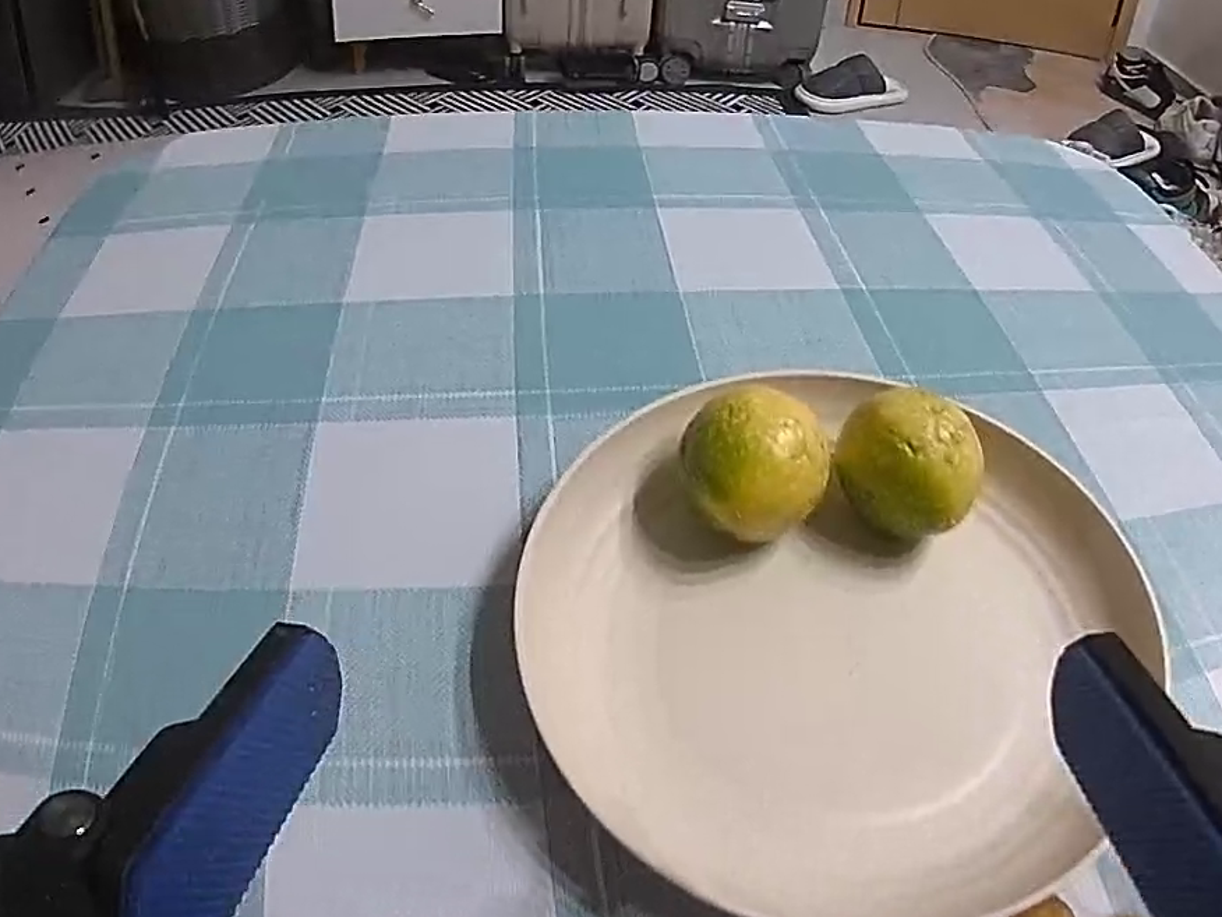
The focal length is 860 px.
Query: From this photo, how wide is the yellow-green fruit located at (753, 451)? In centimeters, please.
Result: 4.5 centimetres
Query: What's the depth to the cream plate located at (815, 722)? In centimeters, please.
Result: 23.0 centimetres
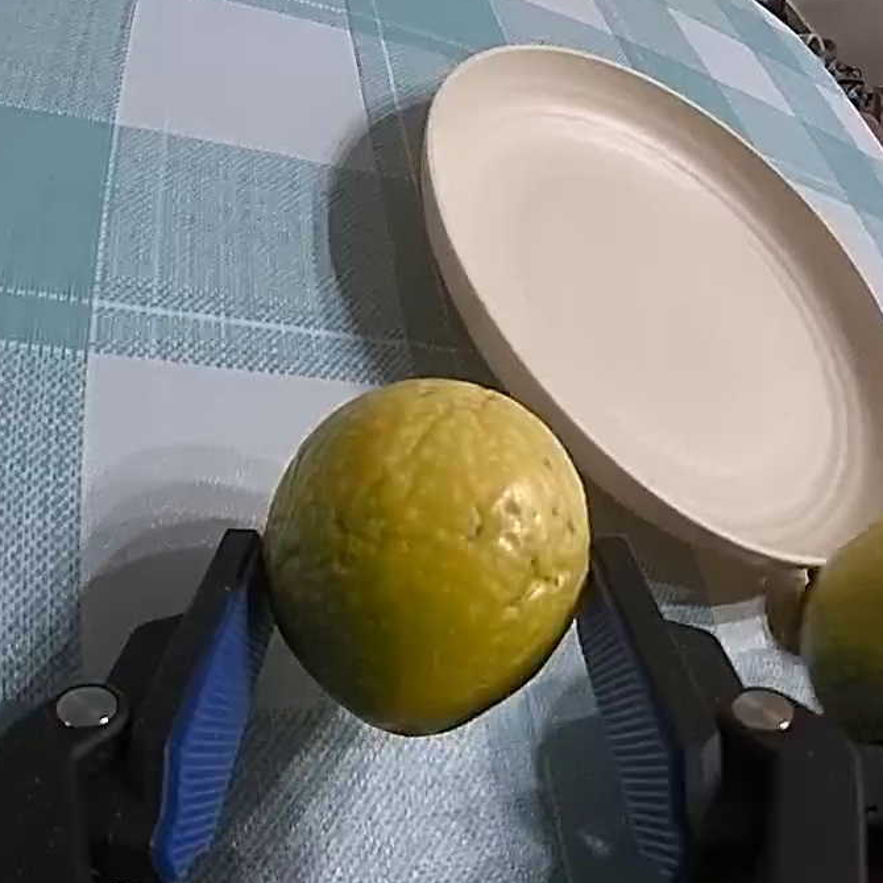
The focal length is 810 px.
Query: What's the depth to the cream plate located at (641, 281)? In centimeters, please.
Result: 25.3 centimetres
